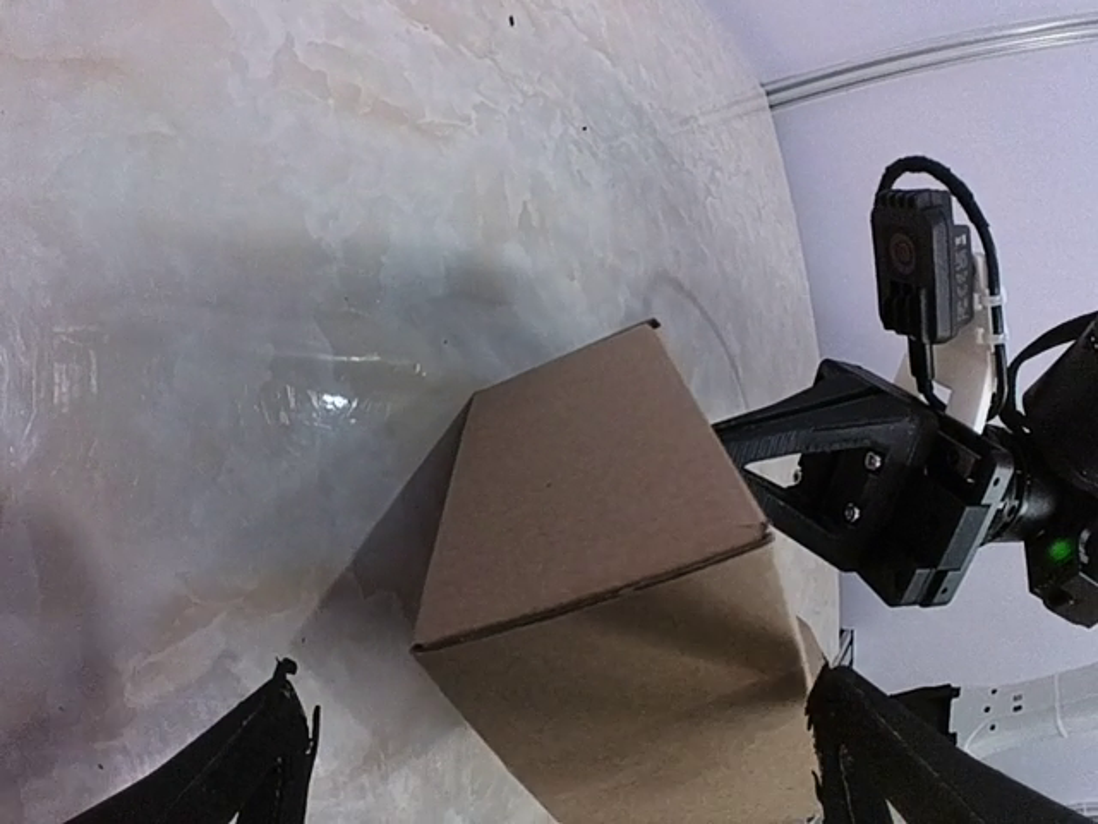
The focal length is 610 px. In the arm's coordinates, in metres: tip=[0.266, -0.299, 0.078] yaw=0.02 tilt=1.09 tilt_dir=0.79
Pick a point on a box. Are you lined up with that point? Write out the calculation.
Box: pixel (608, 630)
Where the gripper would land if it went straight down: (544, 710)
Gap right in the picture ≈ -0.001 m
Gap up in the picture ≈ 0.016 m
Picture right, in the arm's axes = (cos(yaw), sin(yaw)) = (cos(0.02), sin(0.02)) = (1.000, 0.020)
Picture up, in the arm's axes = (-sin(yaw), cos(yaw)) = (-0.020, 1.000)
Move = gap right × picture right + gap up × picture up = -0.001 × (1.000, 0.020) + 0.016 × (-0.020, 1.000) = (-0.001, 0.016) m
Goal = tip + move = (0.266, -0.299) + (-0.001, 0.016) = (0.265, -0.283) m
Length of the move = √((-0.001)² + 0.016²) = 0.016 m
Lined up (within 0.02 m)? 0.016 < 0.02, so yes
